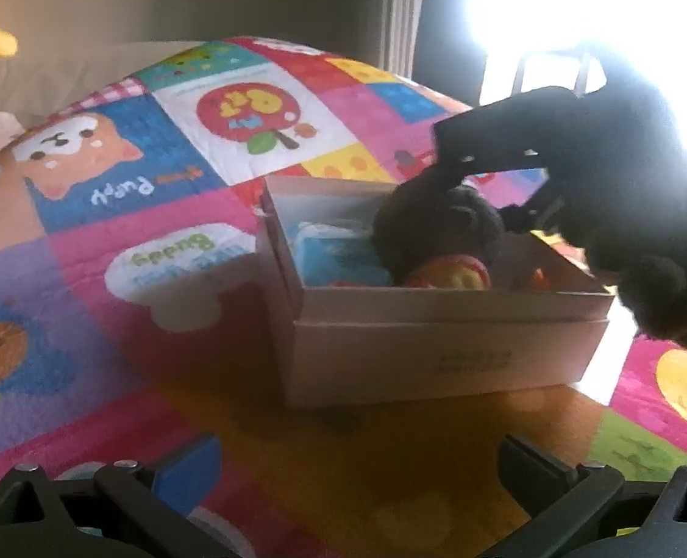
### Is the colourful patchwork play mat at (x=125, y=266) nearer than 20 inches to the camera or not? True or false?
True

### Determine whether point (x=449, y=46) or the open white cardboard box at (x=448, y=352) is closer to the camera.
open white cardboard box at (x=448, y=352)

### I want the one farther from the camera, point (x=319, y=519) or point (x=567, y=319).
point (x=567, y=319)

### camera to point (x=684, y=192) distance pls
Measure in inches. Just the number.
6.8

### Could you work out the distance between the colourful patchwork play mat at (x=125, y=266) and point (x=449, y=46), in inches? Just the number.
45.8

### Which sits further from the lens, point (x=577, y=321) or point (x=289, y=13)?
point (x=289, y=13)

